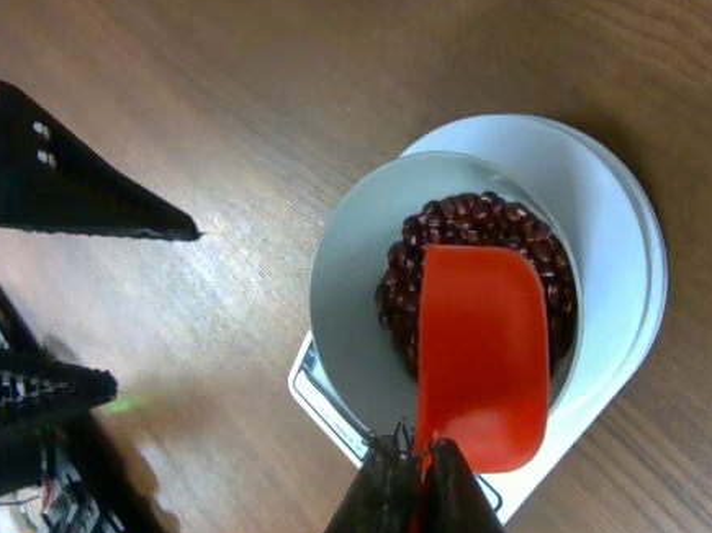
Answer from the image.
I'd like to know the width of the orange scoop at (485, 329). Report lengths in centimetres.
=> 2.9 centimetres
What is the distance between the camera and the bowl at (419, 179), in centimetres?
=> 22.7 centimetres
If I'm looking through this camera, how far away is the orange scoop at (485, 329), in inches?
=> 4.6 inches
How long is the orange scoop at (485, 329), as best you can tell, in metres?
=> 0.051 metres
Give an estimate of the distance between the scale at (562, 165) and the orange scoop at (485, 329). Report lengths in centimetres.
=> 12.7 centimetres
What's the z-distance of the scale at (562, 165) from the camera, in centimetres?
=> 22.2 centimetres
